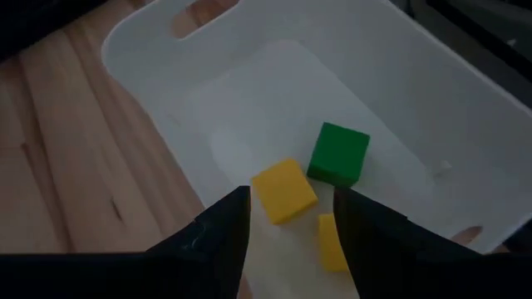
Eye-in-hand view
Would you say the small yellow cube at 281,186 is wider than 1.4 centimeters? yes
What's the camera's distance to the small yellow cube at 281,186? about 16.1 centimeters
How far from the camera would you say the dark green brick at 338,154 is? about 16.1 centimeters
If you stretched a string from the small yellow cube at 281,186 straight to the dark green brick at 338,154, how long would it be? about 3.9 centimeters
